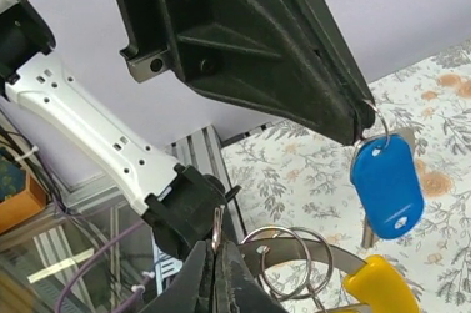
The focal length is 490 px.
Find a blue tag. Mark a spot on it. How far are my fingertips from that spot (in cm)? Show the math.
Where the fingertips would meet: pixel (217, 251), depth ≈ 14.9 cm
Blue tag: pixel (385, 181), depth ≈ 16.3 cm
Ahead = object depth − fingertip depth = 16.3 − 14.9 = 1.4 cm
Right of the fingertips ≈ 5.6 cm
Down from the fingertips ≈ -2.1 cm
Total distance = √(ahead² + right² + down²) = √(1.4² + 5.6² + (-2.1)²) = 6.1 cm
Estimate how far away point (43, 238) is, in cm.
82.1
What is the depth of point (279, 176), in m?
0.696
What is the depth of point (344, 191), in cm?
62.8
